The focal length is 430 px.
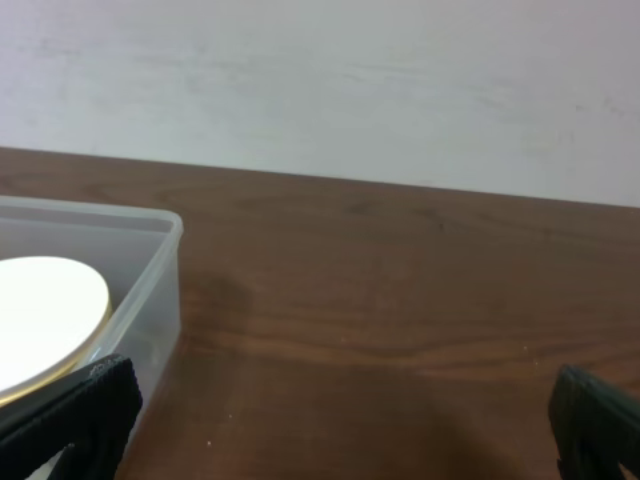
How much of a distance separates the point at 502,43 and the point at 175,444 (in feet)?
1.73

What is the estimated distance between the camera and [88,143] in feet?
2.04

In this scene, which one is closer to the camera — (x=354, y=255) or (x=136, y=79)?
(x=354, y=255)

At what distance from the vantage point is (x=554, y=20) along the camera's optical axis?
0.49 m

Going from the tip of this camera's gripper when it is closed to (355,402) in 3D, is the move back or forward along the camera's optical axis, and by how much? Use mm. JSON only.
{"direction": "forward", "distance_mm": 201}

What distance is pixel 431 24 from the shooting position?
1.646 ft

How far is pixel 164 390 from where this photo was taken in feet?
0.98

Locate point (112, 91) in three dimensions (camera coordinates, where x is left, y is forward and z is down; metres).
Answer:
(0.273, 0.577, -0.196)

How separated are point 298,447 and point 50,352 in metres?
0.15

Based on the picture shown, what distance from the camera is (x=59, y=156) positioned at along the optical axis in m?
0.63

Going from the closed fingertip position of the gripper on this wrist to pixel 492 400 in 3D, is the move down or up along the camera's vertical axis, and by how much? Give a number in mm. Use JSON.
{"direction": "down", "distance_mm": 79}

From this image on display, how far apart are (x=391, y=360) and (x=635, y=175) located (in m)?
0.48

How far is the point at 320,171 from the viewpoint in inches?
23.87

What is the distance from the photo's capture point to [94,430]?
0.08m

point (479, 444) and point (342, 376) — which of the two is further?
point (342, 376)

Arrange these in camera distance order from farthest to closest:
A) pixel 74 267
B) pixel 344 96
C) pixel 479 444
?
pixel 344 96 → pixel 74 267 → pixel 479 444

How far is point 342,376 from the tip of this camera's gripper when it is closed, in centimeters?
22.9

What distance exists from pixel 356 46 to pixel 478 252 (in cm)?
28.5

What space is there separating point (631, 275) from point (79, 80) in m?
0.70

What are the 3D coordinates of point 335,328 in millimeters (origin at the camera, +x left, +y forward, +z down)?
(-13, 356, 73)

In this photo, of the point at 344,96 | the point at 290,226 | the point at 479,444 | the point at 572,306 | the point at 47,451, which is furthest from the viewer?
the point at 344,96

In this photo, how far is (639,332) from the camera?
0.37m

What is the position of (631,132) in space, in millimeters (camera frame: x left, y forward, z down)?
(-405, 542, -140)

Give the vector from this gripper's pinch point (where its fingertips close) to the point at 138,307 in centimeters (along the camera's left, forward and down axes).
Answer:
(9.7, 13.0, 0.0)

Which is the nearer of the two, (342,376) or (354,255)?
(342,376)

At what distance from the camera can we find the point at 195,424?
0.28 meters

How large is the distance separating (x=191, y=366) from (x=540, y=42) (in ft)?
1.70
